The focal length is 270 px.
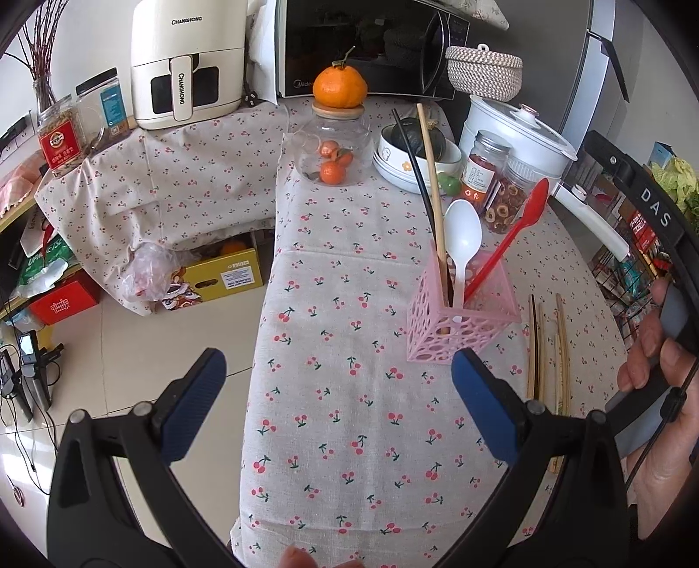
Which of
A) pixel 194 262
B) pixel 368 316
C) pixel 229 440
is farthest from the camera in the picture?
pixel 194 262

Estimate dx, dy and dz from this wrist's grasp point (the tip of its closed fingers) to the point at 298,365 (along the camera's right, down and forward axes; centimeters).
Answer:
(-3.6, 5.0, 11.0)

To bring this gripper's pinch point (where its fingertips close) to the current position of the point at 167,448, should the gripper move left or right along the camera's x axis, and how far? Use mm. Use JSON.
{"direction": "left", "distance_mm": 49}

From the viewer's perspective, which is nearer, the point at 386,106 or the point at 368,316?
the point at 368,316

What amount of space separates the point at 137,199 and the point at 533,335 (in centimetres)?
67.0

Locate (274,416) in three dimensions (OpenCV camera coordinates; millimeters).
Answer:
(-55, 123, 207)

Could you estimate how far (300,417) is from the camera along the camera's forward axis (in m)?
0.209

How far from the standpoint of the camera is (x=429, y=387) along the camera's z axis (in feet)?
0.769

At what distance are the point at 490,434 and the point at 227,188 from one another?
557 millimetres

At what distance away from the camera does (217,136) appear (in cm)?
42.7

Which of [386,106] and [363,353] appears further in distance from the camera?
[386,106]

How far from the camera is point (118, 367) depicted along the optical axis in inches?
18.50

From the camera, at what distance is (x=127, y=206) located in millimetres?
384

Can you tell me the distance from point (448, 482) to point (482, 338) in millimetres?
137

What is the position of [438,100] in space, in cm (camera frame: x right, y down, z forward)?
(27.2, -46.9, 57.4)

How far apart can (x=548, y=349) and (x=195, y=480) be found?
0.675 metres

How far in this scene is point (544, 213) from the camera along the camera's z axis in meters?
0.457

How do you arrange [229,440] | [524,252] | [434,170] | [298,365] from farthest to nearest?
[229,440]
[524,252]
[298,365]
[434,170]

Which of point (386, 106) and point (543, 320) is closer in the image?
point (543, 320)

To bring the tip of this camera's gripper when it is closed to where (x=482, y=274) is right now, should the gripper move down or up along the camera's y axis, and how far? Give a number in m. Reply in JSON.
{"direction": "up", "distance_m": 0.035}

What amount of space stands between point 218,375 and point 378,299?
221mm

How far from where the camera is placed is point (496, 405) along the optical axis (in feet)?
0.220

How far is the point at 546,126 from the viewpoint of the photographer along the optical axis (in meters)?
0.371

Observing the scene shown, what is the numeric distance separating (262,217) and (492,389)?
558 millimetres

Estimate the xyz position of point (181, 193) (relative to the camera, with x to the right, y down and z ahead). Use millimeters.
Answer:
(-302, -157, 439)

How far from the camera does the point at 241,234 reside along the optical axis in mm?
602

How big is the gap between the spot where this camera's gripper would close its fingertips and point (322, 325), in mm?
142
